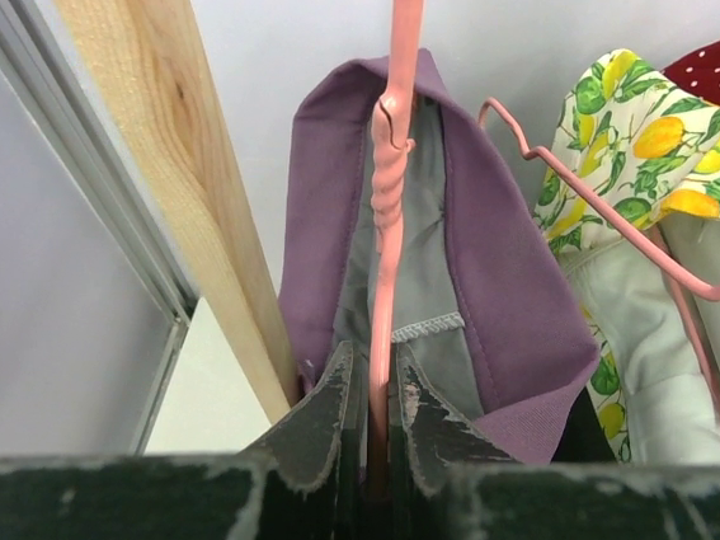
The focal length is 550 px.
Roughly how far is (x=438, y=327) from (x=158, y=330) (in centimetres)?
55.4

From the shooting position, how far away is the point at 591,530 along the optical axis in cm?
3.0

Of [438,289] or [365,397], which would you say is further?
[438,289]

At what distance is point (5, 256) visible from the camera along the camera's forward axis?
1.360 feet

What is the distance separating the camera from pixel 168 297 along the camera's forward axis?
0.655 meters

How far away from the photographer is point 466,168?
21.2cm

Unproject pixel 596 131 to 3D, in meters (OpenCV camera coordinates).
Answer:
(0.124, -0.072, 0.281)

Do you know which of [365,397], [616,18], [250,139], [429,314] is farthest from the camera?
[250,139]

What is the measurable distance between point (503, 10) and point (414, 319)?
0.233 meters

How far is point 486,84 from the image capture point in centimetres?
37.3

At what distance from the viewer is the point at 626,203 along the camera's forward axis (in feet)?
0.786

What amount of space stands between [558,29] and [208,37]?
0.230 meters

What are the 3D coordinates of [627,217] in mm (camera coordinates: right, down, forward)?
(117, -23, 234)

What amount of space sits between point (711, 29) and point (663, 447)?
25.3cm

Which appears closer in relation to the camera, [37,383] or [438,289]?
[438,289]

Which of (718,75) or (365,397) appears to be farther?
(718,75)

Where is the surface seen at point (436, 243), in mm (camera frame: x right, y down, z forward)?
(28, -10, 201)

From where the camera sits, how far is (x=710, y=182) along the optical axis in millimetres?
200

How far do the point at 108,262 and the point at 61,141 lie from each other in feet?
0.459

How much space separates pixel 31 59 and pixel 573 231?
0.380 m

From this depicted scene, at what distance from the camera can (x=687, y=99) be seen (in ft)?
0.764

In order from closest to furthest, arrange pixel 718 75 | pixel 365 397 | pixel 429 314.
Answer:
pixel 365 397 < pixel 429 314 < pixel 718 75

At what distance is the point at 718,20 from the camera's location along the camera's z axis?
0.313m
